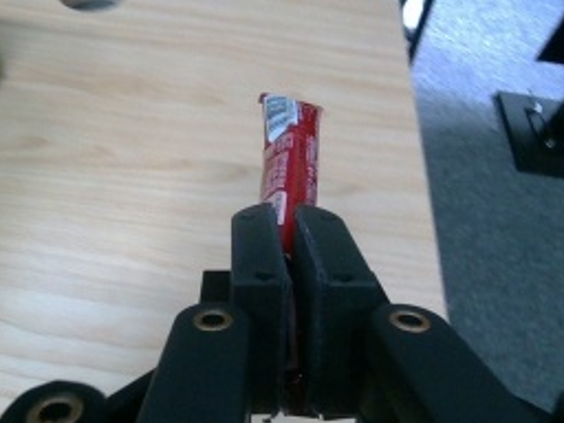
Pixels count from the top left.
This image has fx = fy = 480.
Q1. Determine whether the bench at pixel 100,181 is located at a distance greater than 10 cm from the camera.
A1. yes

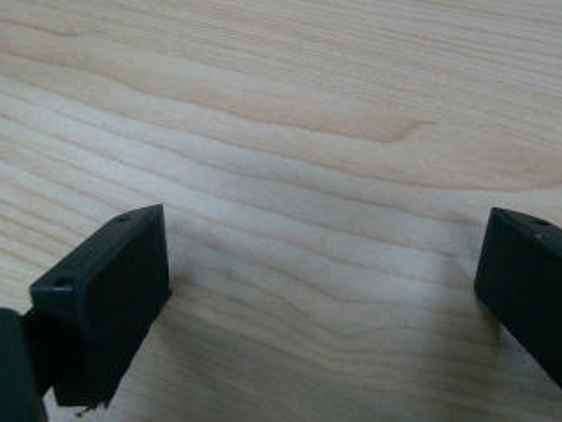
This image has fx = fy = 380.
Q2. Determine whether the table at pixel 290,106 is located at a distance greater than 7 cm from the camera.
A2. yes

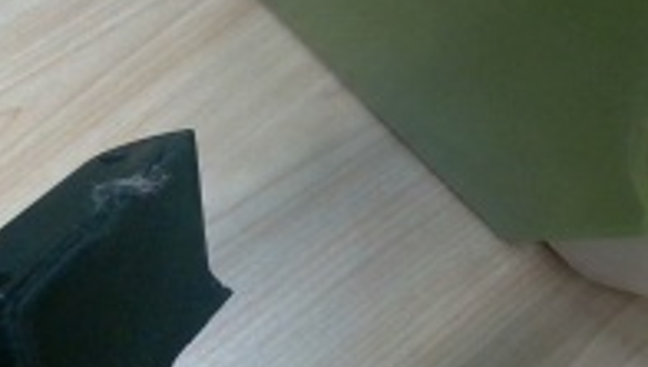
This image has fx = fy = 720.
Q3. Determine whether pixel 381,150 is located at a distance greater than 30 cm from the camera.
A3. no

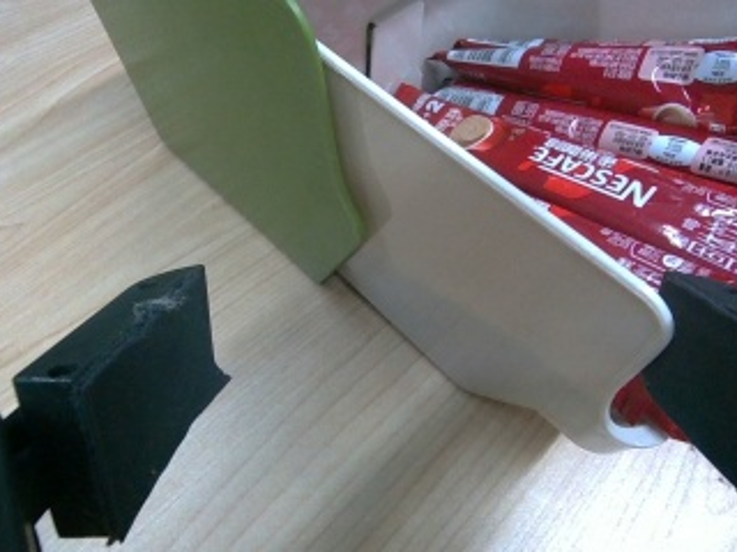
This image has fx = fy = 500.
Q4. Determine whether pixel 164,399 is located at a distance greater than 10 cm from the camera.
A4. no

